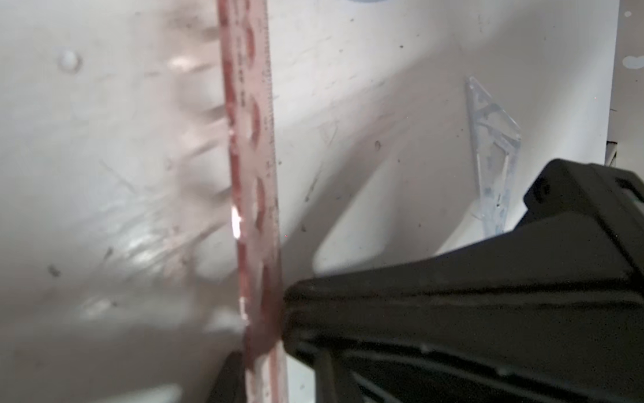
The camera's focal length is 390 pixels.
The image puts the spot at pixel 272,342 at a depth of 10 centimetres.
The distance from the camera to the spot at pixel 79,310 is 7 centimetres.
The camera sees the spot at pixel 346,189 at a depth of 12 centimetres.
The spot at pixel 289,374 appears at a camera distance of 12 centimetres.
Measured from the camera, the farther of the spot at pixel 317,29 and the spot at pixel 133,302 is the spot at pixel 317,29.
